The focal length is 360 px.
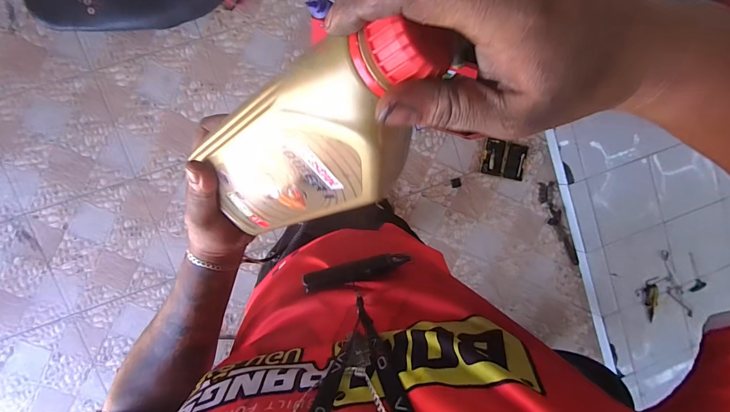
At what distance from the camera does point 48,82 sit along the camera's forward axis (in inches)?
48.77

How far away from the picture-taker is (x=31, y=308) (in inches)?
50.35

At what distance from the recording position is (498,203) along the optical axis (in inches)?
61.97

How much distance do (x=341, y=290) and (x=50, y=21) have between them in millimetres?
1394

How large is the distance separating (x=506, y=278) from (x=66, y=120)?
1790 mm

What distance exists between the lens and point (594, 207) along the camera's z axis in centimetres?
156.2

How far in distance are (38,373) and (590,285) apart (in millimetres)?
2214

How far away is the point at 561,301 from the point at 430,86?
5.853 ft

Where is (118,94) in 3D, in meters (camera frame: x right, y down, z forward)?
(-0.878, -0.395, 1.283)

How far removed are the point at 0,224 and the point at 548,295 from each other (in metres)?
2.143

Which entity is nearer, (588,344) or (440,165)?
(440,165)

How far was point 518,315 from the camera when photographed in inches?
64.32

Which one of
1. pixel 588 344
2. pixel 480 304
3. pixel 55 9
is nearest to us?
pixel 480 304

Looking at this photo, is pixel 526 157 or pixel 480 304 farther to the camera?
pixel 526 157

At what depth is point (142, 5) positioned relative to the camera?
1.207 m

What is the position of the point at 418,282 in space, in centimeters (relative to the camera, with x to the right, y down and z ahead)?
(5.6, 8.0, 38.3)

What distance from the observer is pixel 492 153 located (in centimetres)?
151.0

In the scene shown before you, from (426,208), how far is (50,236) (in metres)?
1.394

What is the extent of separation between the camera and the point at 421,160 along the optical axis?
150.1 centimetres

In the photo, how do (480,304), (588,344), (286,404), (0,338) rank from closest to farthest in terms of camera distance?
(286,404) → (480,304) → (0,338) → (588,344)

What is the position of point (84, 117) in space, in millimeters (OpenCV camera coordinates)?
(-986, -309, 1265)

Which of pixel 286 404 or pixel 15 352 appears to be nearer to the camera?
pixel 286 404

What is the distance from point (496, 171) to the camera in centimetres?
154.0
